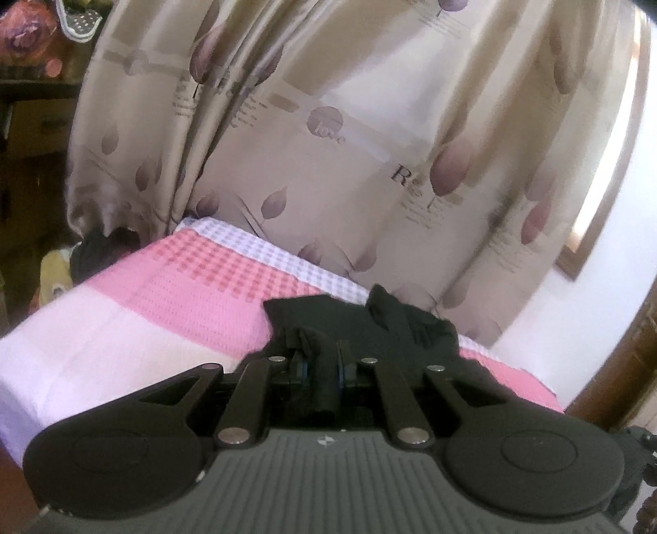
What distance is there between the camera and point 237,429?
6.1 cm

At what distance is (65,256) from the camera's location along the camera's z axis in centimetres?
65.3

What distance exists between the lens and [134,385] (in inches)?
10.23

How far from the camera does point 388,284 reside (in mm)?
759

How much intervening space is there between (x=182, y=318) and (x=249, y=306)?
5.01 inches

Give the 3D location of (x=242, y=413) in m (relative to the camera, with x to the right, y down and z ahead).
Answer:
(-0.020, 0.034, 0.068)

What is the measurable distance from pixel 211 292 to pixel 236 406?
43.2cm

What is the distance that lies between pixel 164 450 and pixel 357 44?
721mm

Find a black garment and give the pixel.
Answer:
(370,325)

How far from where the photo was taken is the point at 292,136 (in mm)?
642

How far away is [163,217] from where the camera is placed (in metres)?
0.656

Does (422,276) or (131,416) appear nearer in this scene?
(131,416)

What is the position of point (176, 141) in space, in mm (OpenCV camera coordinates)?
(-324, -290, 578)

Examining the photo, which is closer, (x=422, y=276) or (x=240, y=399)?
(x=240, y=399)

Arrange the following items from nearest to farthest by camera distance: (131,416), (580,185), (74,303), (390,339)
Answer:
(131,416) → (74,303) → (390,339) → (580,185)

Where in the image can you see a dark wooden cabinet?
[37,119]

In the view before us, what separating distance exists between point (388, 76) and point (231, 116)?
0.354 metres

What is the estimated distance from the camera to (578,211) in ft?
2.038

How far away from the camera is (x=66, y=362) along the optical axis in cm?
22.5
